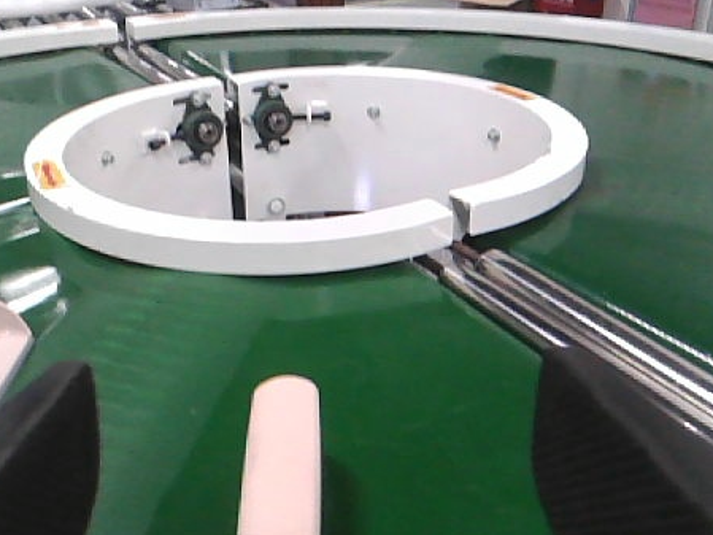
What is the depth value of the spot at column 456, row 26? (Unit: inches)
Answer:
64.0 inches.
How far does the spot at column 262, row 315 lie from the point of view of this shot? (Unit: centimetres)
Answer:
62.3 centimetres.
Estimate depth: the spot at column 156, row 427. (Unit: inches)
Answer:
20.0 inches.
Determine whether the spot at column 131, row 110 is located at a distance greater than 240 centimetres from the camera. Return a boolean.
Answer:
False
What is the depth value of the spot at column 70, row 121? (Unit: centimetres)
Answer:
92.9 centimetres.
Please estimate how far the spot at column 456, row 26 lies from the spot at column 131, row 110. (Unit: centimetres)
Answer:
85.6 centimetres.
